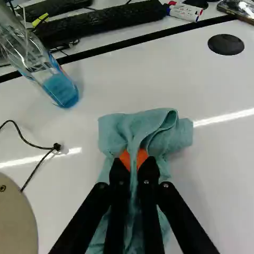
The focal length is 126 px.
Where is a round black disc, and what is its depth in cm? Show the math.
Location: (226, 44)
Endpoints: (207, 44), (244, 44)
Apparent span = 244 - 207 = 37 px
Real span ≈ 9.3 cm
Depth = focal length × real span / apparent span = 126 × 9.3 / 37 = 31.7 cm
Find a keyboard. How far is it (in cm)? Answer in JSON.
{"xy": [102, 24], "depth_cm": 40.0}
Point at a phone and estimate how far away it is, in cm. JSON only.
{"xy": [247, 11], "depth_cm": 35.8}
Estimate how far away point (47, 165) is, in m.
0.26
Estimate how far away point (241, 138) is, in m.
0.23
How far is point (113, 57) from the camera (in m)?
0.37
